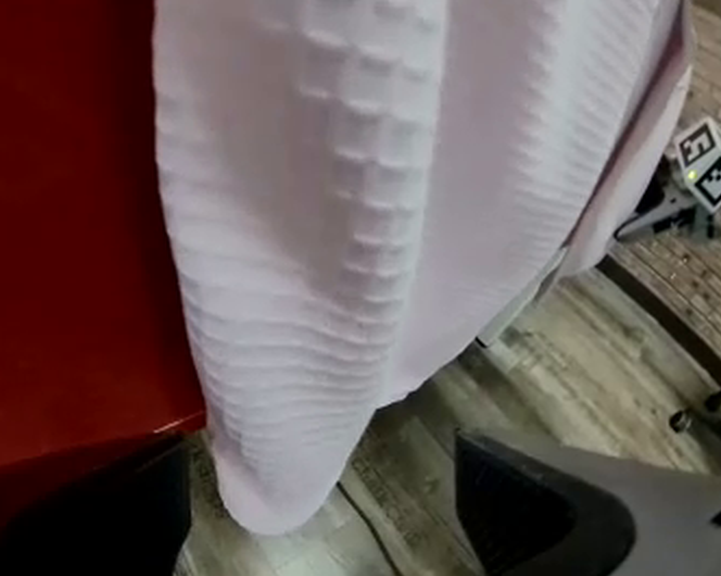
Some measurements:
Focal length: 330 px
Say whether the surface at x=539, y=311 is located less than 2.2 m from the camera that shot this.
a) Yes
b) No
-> a
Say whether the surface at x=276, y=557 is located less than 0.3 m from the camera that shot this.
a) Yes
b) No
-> b
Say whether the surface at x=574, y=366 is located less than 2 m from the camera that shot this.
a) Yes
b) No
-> a
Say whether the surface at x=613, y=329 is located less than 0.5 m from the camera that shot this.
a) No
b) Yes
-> a
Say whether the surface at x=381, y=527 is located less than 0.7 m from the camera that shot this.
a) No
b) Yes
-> b
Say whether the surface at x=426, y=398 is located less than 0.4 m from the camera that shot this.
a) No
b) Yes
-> a
